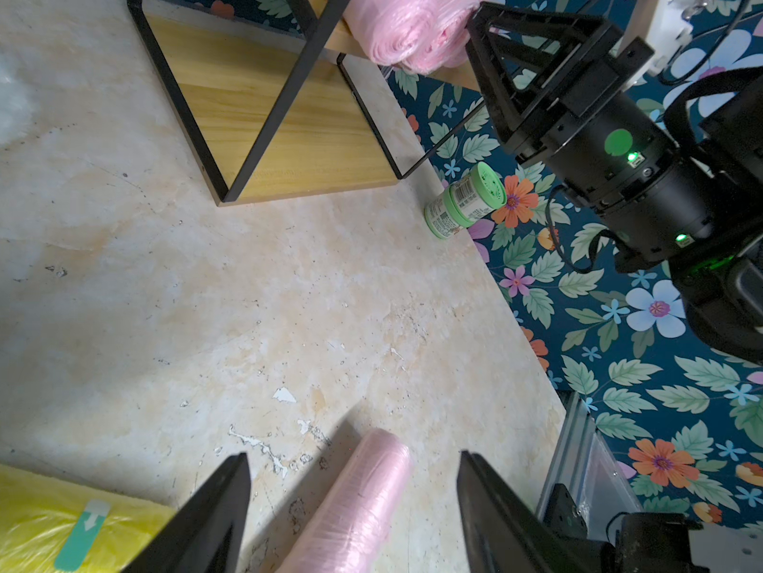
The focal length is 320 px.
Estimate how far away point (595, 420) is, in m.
0.63
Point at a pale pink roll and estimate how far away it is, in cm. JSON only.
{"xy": [389, 25], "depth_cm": 17.7}
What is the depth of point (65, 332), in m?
0.20
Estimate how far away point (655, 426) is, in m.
0.57
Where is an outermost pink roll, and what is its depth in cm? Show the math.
Position in the image: (345, 534)
Edges: (325, 497), (386, 536)
Size in pixels = √((386 − 325)² + (536 − 497)²) = 72 px
Physical size ≈ 5.2 cm
Depth = focal length × physical size / size in pixels = 320 × 5.2 / 72 = 23.1 cm
